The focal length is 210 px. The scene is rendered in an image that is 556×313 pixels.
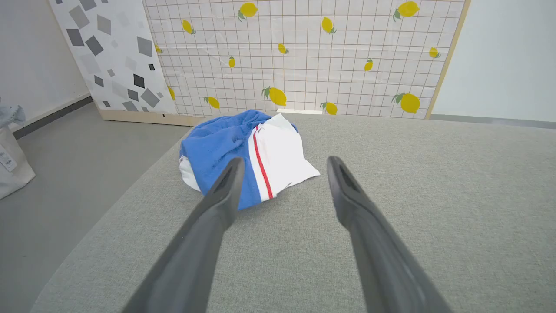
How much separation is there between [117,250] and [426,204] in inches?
14.92

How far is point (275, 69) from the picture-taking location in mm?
935

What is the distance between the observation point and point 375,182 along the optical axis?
0.292 metres

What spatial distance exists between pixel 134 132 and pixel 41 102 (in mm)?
745

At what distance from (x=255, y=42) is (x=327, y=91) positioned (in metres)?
0.374

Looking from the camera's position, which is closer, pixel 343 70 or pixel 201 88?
pixel 343 70

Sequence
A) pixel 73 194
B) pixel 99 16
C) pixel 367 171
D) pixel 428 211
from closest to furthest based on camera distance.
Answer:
1. pixel 428 211
2. pixel 367 171
3. pixel 73 194
4. pixel 99 16

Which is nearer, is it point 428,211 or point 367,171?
point 428,211

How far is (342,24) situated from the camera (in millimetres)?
793

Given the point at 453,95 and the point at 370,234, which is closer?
the point at 370,234

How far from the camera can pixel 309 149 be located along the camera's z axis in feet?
1.193

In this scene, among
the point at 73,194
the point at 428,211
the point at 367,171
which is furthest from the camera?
the point at 73,194

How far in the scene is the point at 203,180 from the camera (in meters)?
0.239

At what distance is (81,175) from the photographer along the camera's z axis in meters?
0.935

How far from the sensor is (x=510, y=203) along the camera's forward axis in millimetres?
250

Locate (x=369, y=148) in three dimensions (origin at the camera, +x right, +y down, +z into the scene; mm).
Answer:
(156, -1, 358)

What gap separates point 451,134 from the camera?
1.289 ft

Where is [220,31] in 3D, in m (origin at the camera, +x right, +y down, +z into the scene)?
(-0.239, -0.493, 0.885)

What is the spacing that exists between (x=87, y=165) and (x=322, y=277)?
1.237 m

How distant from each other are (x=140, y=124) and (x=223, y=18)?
32.94 inches

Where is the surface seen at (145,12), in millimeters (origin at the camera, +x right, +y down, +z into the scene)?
(-570, -588, 892)

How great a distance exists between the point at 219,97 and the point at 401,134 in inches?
34.67

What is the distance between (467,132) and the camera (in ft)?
1.323
